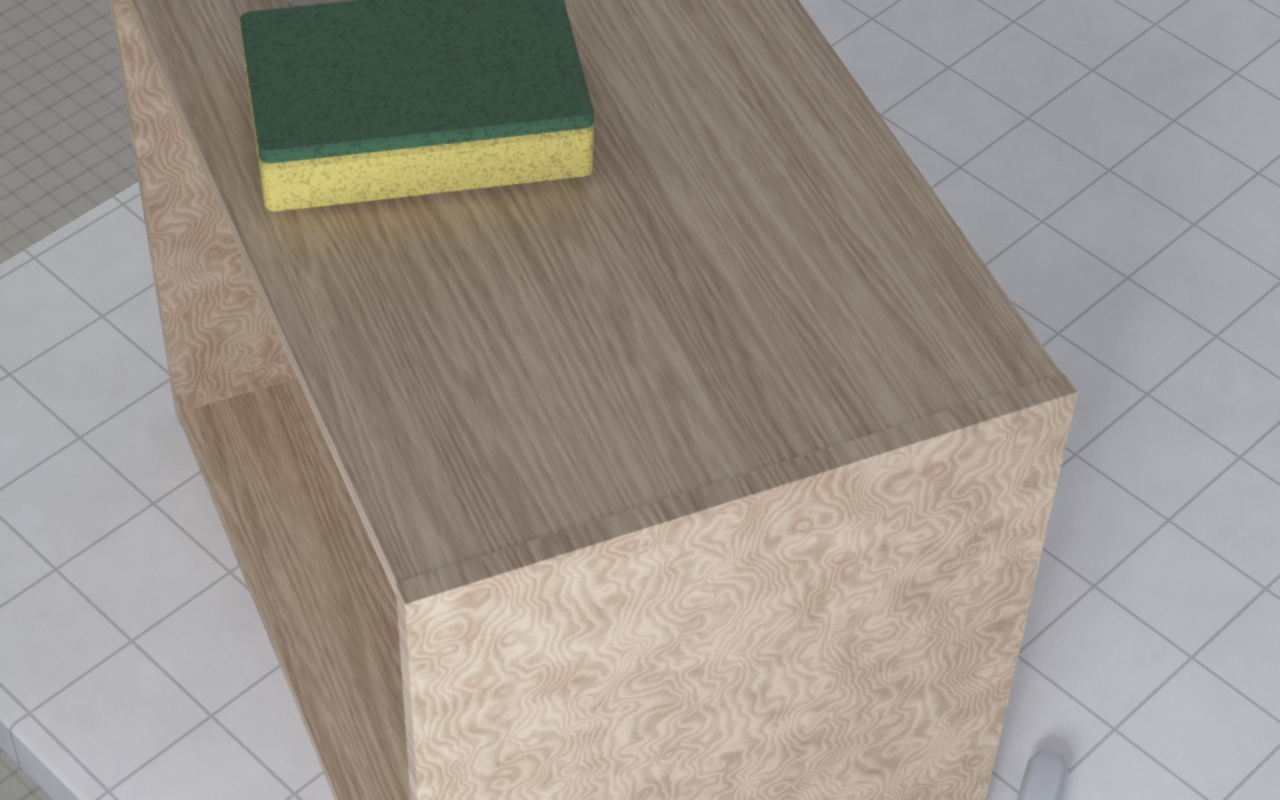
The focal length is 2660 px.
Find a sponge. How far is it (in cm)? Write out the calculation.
Position in the image: (413, 98)
Edge pixels: (252, 112), (583, 74)
Size in the image = √((583 − 252)² + (112 − 74)²) = 333 px
True size ≈ 11.3 cm
Distance from the camera = focal length × true size ÷ size in the image = 2660 × 11.3 ÷ 333 = 90.3 cm
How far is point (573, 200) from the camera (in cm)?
90.8
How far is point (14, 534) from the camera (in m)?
1.153
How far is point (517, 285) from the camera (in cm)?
88.1
